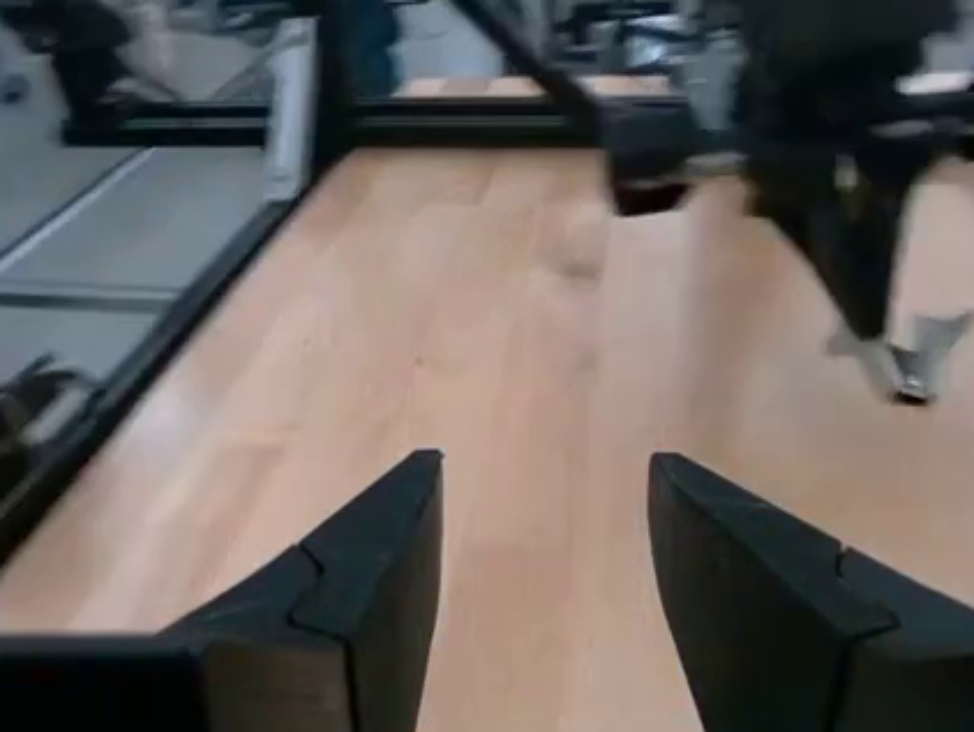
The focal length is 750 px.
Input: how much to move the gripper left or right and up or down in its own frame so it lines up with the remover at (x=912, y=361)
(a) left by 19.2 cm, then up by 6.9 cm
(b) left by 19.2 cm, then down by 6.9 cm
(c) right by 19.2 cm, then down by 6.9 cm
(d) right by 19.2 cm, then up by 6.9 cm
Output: c
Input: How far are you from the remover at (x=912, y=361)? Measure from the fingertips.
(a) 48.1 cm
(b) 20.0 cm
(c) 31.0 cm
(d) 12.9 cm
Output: c
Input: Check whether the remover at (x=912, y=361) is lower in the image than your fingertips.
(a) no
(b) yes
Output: a
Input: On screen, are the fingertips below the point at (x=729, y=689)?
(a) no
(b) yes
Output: a
